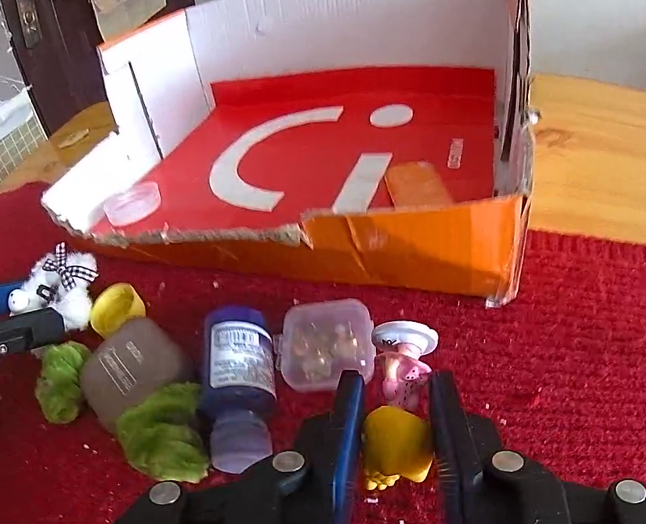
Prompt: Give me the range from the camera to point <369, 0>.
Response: approx. 0.268 meters

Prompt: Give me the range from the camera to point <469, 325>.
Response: approx. 0.154 meters

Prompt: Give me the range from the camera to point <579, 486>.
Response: approx. 0.061 meters

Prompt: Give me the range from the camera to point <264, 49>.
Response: approx. 0.322 meters

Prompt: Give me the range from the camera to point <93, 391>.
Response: approx. 0.149 meters

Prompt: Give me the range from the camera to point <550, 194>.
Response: approx. 0.207 meters

